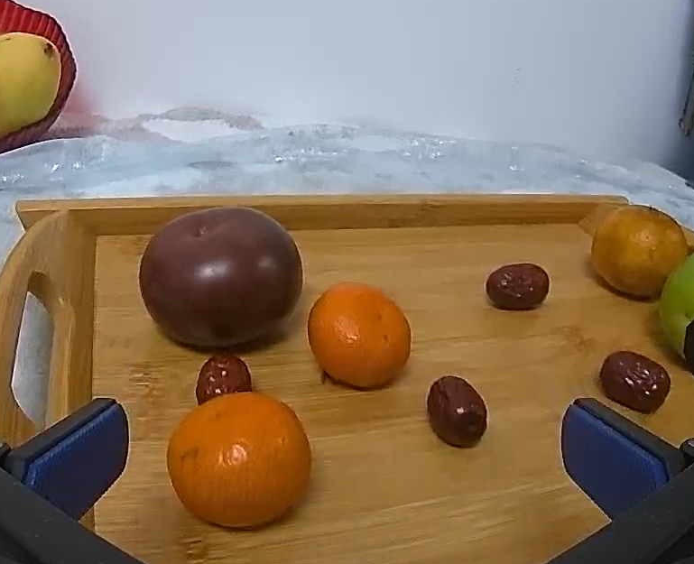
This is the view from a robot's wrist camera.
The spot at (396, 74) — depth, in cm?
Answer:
69.0 centimetres.
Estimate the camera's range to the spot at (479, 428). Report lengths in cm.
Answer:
23.3 centimetres.
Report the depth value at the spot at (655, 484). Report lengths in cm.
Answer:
9.8 centimetres.
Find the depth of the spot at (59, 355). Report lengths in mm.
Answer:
238 millimetres.
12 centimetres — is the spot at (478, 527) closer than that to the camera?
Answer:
Nope.
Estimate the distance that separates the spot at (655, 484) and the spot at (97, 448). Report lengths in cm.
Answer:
10.2 centimetres.
